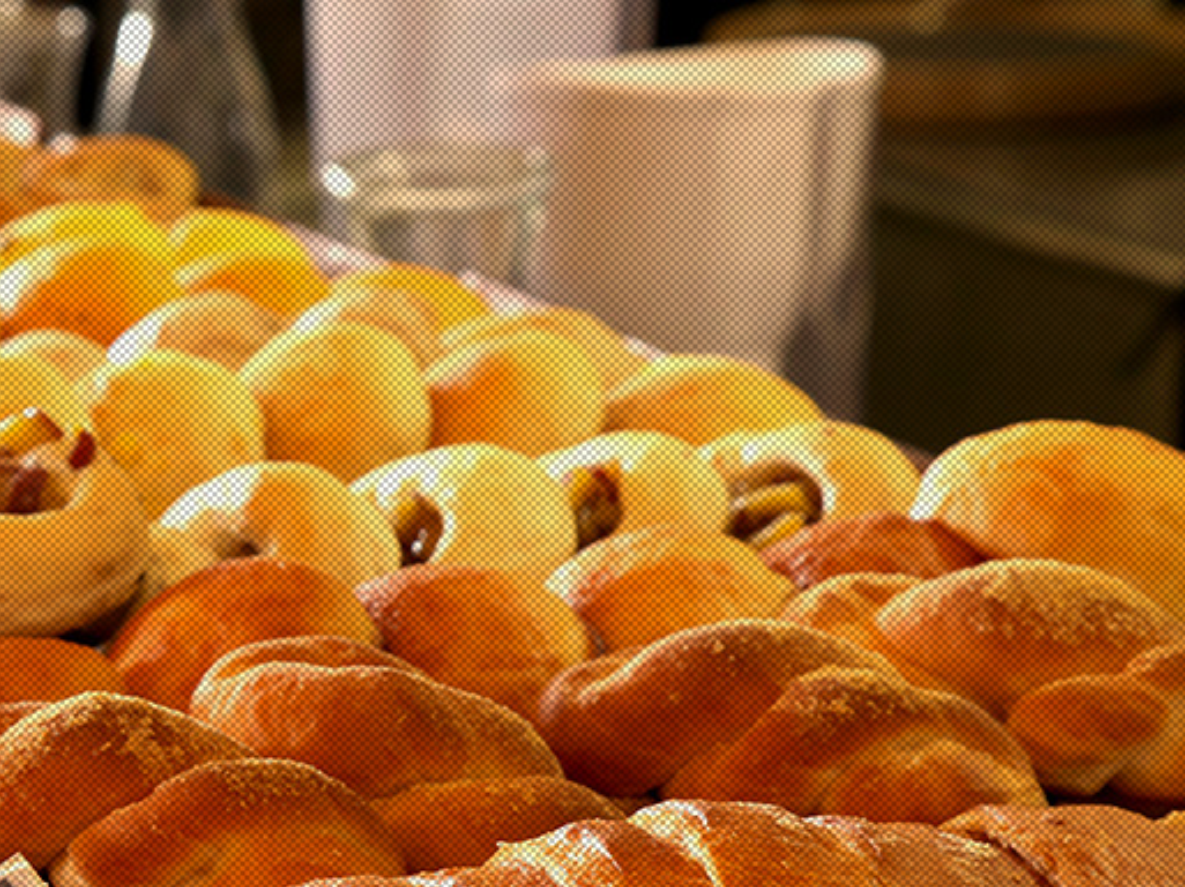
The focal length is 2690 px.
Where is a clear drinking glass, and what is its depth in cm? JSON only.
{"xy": [444, 204], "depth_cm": 103.4}
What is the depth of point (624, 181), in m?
1.240
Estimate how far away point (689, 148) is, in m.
1.220
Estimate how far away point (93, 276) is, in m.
0.885
